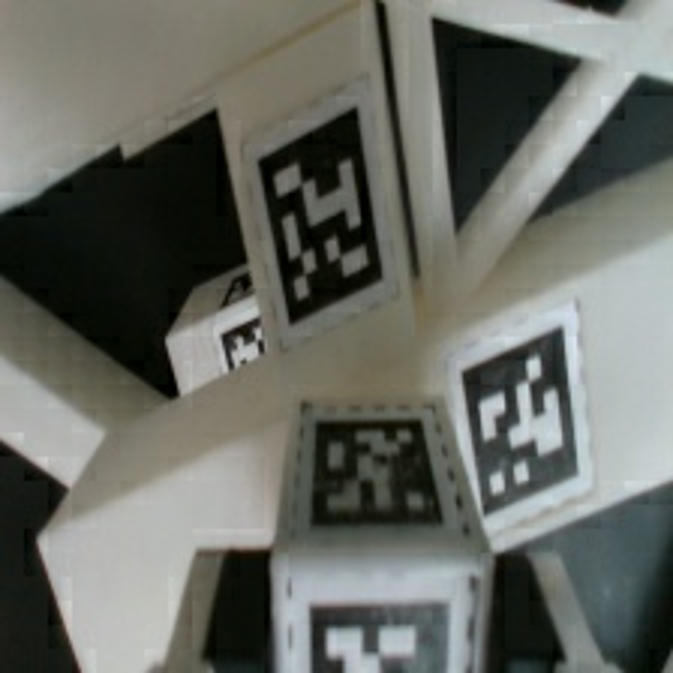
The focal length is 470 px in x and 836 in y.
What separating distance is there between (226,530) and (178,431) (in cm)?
2.2

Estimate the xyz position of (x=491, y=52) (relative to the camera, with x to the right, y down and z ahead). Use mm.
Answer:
(56, -58, 177)

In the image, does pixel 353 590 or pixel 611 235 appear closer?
pixel 353 590

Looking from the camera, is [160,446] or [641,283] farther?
[160,446]

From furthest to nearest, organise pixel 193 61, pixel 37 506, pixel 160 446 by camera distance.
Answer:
pixel 37 506
pixel 160 446
pixel 193 61

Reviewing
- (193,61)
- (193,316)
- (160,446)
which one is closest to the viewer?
(193,61)

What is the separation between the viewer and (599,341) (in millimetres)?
94

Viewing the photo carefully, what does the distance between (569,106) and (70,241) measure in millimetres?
191

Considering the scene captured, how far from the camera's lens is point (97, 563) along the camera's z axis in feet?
0.363

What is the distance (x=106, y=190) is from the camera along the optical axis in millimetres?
195

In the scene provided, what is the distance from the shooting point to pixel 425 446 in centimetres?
7.8

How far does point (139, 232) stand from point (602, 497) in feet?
0.574

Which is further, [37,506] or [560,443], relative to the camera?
[37,506]

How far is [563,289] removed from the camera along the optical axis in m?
0.093

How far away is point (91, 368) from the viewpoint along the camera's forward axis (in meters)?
0.198

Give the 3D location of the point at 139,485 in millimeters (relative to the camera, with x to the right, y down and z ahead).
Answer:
(-46, 20, 108)

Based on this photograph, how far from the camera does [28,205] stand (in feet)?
0.648

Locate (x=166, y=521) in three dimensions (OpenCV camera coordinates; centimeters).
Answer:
(-3.9, 2.4, 10.7)

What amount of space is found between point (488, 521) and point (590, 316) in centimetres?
3.1

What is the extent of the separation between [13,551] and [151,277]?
4.49 inches

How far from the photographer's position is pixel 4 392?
18.2 centimetres

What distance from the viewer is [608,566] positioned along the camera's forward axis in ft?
0.697

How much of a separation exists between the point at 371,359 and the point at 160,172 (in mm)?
129
